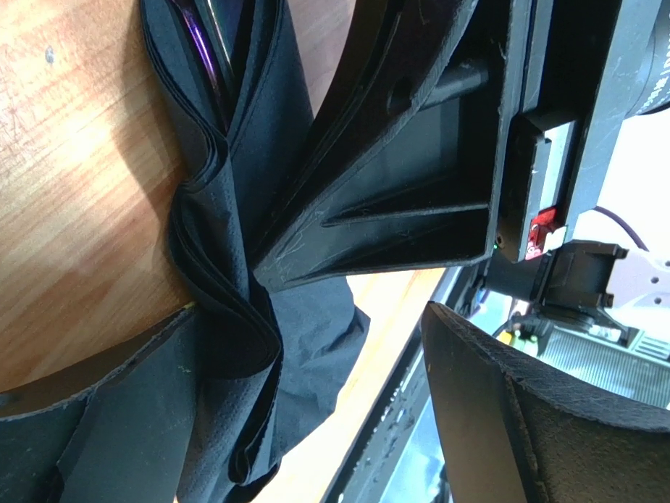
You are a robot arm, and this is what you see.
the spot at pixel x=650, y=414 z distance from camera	7 centimeters.
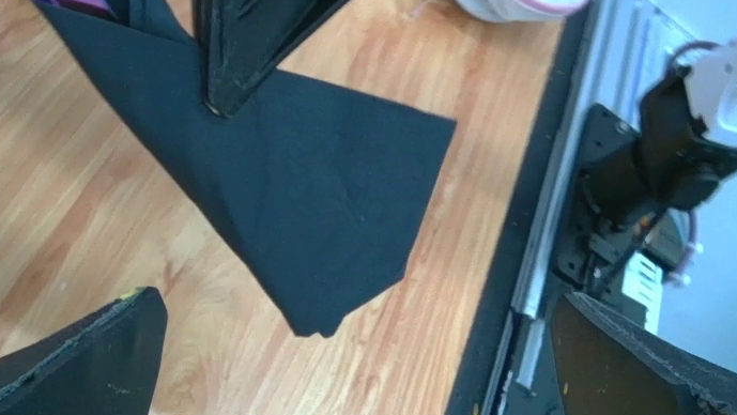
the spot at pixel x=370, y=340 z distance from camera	46 centimeters.
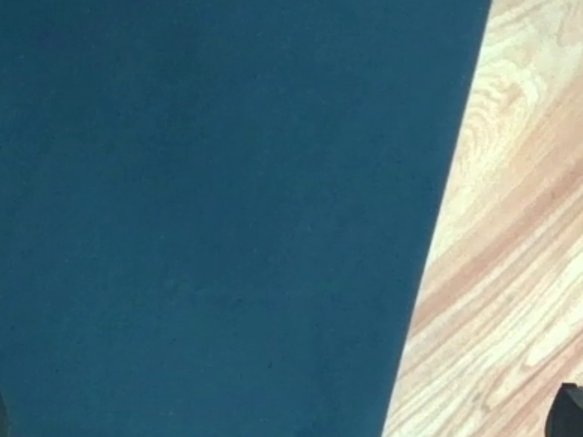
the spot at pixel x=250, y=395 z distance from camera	34 centimeters.
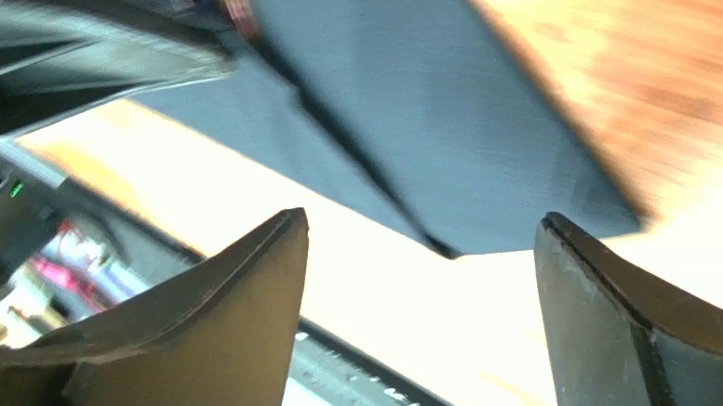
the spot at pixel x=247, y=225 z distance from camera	32 centimeters.
